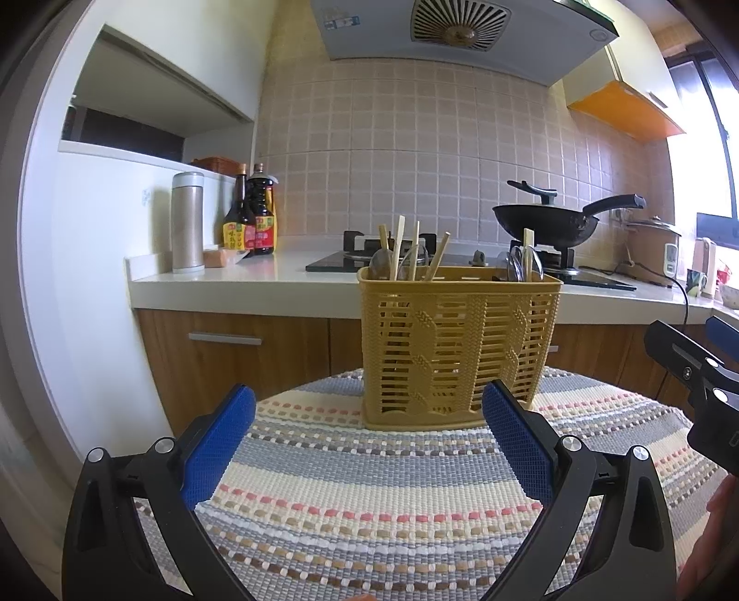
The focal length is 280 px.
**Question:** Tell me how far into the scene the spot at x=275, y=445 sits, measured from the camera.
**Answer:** 9.1 in.

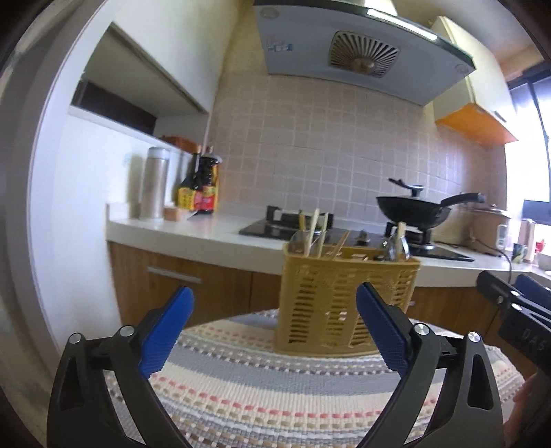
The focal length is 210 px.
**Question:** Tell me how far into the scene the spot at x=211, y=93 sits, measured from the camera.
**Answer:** 35.1 in.

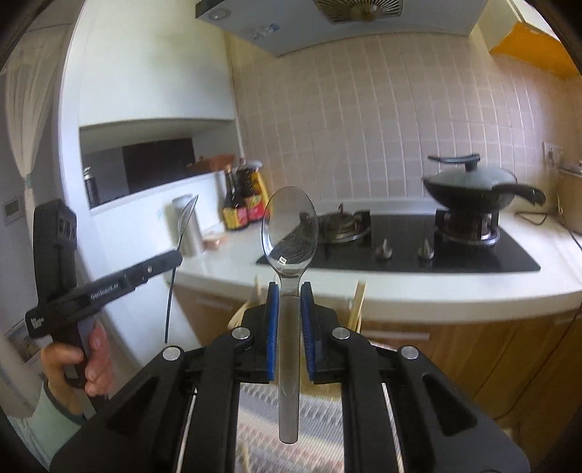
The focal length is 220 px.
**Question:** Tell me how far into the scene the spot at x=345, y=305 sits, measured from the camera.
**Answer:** 15.2 in.

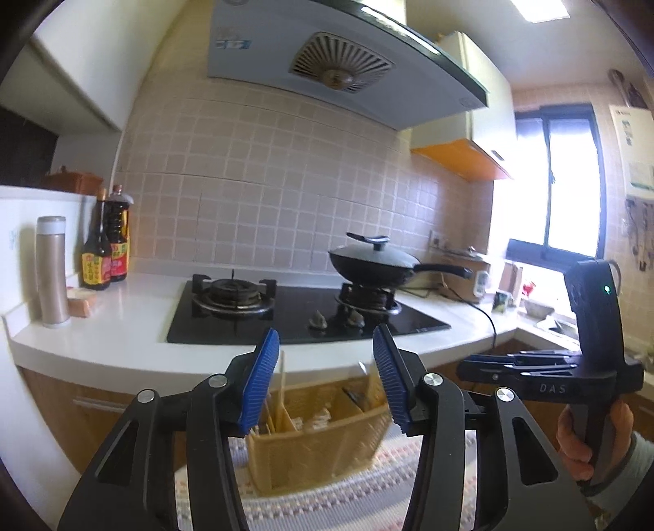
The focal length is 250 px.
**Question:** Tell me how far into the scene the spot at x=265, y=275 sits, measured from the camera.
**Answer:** 36.2 in.

